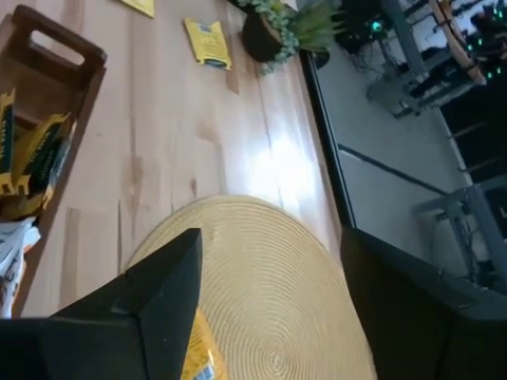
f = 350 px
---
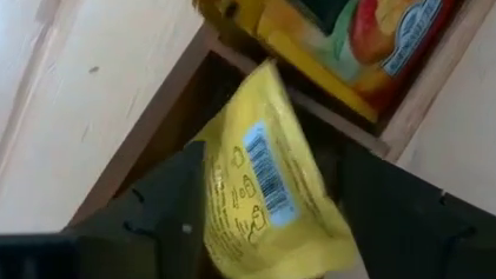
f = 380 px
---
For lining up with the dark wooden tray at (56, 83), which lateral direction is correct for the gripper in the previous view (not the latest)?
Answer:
left
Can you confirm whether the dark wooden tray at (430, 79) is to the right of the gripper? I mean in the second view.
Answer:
yes
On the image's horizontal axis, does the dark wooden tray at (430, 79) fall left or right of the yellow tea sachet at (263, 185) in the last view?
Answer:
right
